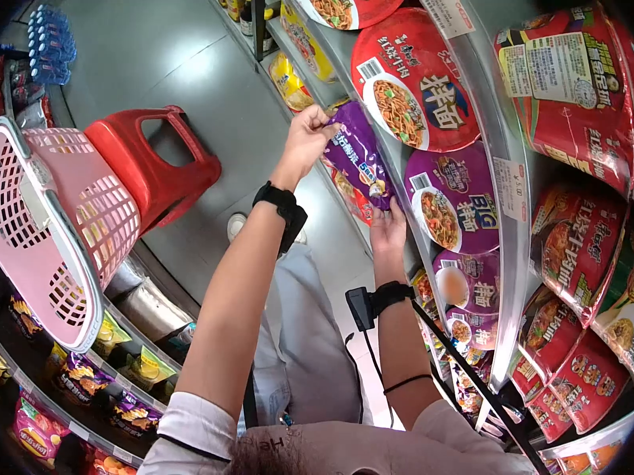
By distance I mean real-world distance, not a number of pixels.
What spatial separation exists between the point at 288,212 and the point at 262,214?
0.155 ft

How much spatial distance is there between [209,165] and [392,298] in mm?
740

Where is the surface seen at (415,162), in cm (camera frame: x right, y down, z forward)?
(14.6, -11.2, 33.0)

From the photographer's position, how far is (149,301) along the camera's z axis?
761 millimetres

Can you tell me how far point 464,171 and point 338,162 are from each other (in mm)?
206

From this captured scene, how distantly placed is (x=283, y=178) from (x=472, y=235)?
0.964 ft

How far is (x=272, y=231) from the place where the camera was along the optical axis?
0.27m

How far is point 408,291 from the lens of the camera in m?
0.36

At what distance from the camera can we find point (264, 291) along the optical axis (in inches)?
9.93

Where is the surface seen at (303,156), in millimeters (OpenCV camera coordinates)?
(-18, -105, 305)

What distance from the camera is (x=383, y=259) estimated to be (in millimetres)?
397

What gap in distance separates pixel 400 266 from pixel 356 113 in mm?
253

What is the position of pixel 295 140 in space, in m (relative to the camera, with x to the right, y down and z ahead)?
(-0.029, -0.130, 0.307)

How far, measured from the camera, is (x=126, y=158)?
377 mm

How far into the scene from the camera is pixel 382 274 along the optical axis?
391mm

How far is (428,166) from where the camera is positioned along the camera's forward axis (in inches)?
12.37

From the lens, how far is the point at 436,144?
273 millimetres
